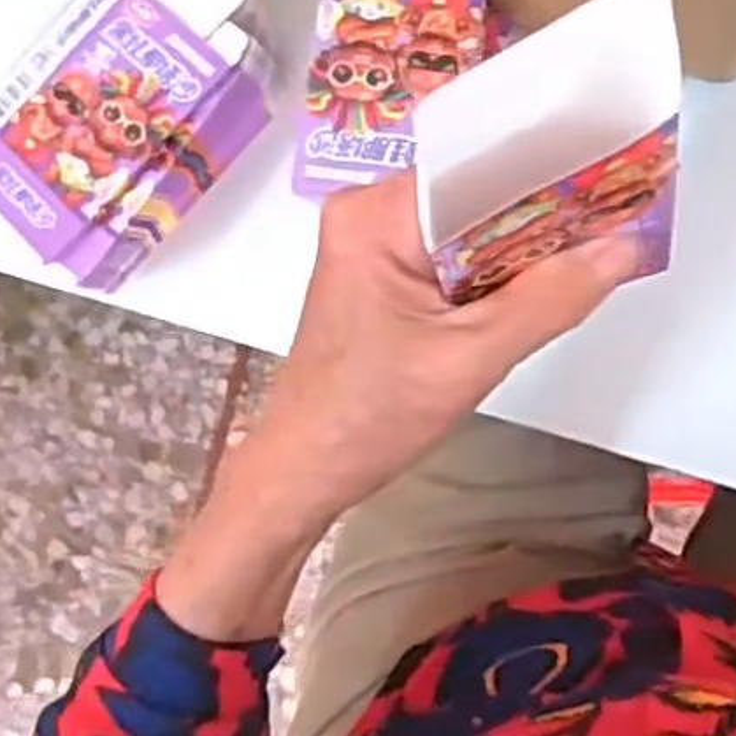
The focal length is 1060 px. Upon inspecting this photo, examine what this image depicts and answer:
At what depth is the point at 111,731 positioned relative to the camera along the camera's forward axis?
33.4cm

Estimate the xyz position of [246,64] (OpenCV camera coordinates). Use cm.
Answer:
(-5.2, -13.1, 44.8)

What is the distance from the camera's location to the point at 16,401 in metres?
1.18

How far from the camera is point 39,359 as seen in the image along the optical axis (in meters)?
1.17

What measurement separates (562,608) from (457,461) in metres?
0.10

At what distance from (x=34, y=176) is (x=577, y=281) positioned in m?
0.26

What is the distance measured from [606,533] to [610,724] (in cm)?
24.7

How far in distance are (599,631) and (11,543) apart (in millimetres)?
864

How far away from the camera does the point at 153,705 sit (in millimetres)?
327

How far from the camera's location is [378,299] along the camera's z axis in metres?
0.28

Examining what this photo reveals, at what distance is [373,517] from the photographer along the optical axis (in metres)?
0.58

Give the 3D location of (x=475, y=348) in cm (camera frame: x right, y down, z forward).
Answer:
(2.8, -0.6, 28.5)

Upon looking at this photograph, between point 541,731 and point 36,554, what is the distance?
0.93 meters

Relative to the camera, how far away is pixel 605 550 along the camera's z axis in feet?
1.87

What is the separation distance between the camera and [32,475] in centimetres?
117.1

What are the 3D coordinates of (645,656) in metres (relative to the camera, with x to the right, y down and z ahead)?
(0.110, 0.113, 0.434)

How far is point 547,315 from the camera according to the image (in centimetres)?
28.5
